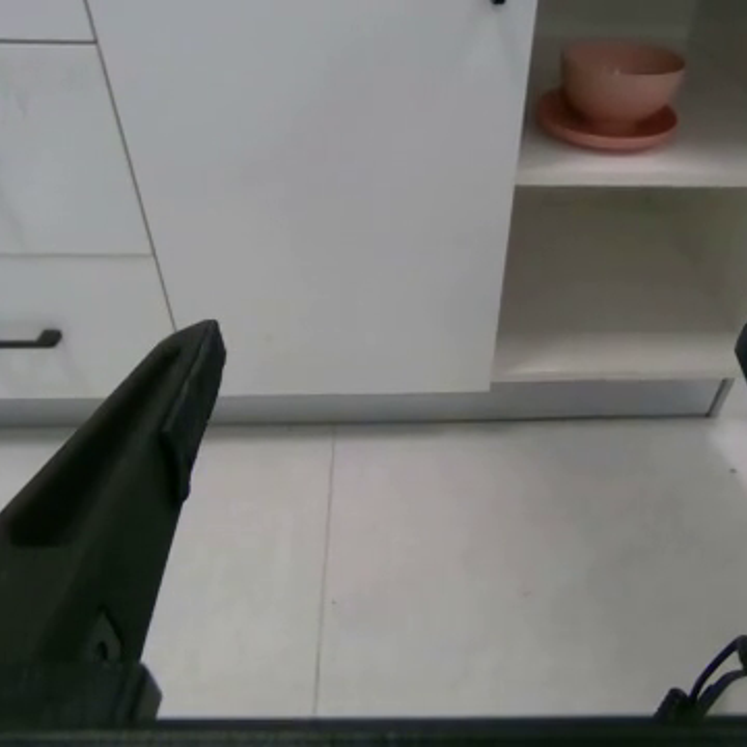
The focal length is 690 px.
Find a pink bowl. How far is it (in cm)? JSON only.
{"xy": [609, 79], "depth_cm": 76.1}
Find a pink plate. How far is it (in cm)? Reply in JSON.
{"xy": [561, 123], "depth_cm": 79.9}
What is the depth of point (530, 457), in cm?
96.0
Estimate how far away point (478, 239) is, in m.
0.77
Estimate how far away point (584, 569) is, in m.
0.84
